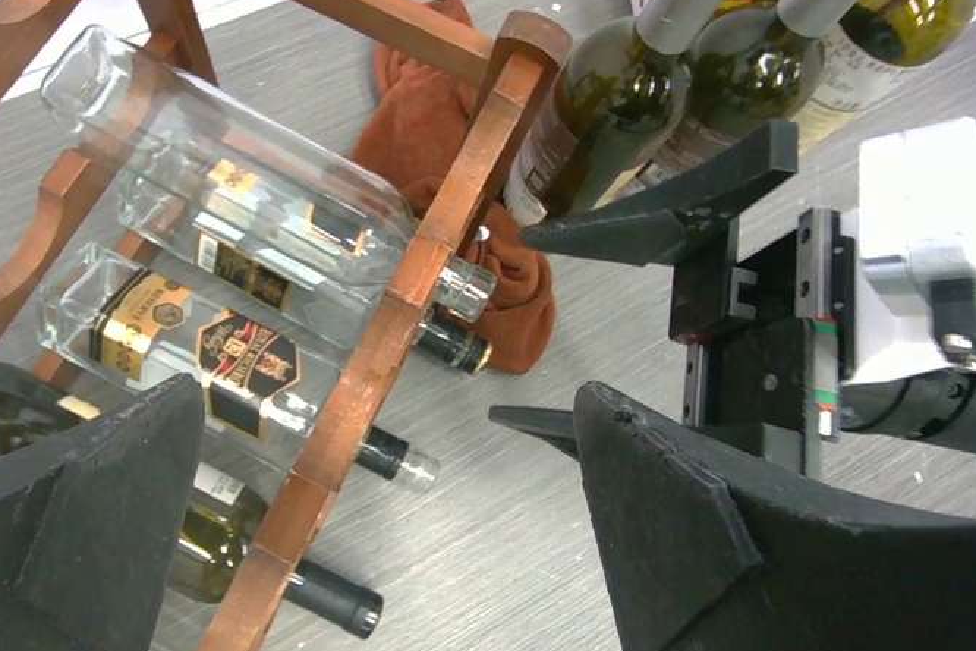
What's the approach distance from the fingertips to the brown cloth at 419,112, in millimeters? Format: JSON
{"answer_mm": 356}
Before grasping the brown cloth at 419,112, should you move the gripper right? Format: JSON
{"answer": true}
